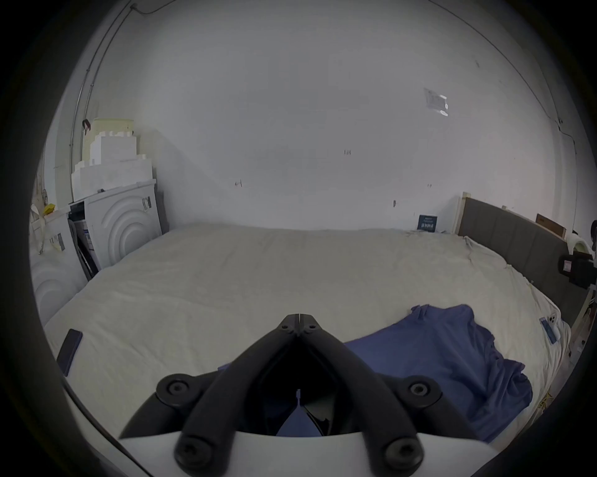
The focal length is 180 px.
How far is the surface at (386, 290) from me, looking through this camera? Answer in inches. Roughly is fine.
19
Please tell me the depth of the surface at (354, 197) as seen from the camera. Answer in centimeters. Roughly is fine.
102
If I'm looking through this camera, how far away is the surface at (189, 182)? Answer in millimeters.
1000
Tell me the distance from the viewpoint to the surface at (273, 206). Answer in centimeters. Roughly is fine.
105
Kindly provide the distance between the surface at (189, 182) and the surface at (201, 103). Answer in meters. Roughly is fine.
0.54
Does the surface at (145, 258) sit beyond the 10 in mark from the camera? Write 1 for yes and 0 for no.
1
